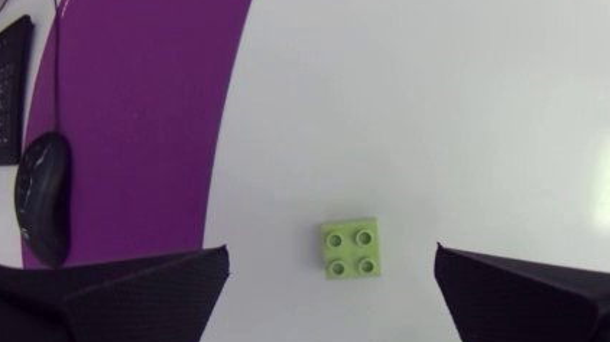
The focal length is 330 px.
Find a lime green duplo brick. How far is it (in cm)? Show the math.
Location: (349, 237)
Edges: (348, 220), (353, 278)
Size in the image = √((353 - 348)² + (278 - 220)²) = 58 px
Physical size ≈ 3.5 cm
Depth = focal length × physical size / size in the image = 330 × 3.5 / 58 = 19.9 cm
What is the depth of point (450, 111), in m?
0.191
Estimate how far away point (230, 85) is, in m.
0.208
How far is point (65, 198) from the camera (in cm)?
21.9
